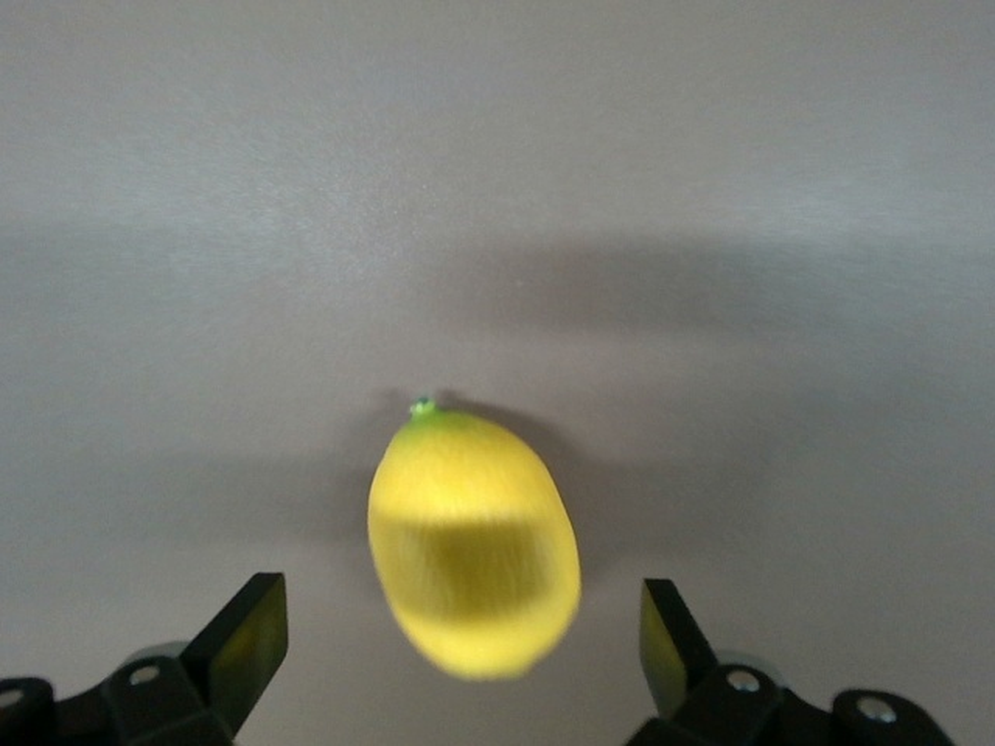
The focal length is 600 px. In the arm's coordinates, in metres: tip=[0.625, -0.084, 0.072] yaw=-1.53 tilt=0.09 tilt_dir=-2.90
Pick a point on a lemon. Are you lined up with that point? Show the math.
Lemon: at (474, 543)
Going straight down, the gripper lands at: (466, 576)
Gap right in the picture: about 0.002 m
Gap up in the picture: about 0.010 m
Picture right, in the arm's axes = (cos(yaw), sin(yaw)) = (cos(-1.53), sin(-1.53)) = (0.041, -0.999)
Picture up, in the arm's axes = (-sin(yaw), cos(yaw)) = (0.999, 0.041)
Move = gap right * picture right + gap up * picture up = 0.002 * (0.041, -0.999) + 0.010 * (0.999, 0.041) = (0.010, -0.002) m
Target = tip + move = (0.625, -0.084) + (0.010, -0.002) = (0.635, -0.086) m
Distance to move = sqrt(0.010^2 + (-0.002)^2) = 0.010 m
Lined up (within 0.02 m)? 0.010 < 0.02, so yes
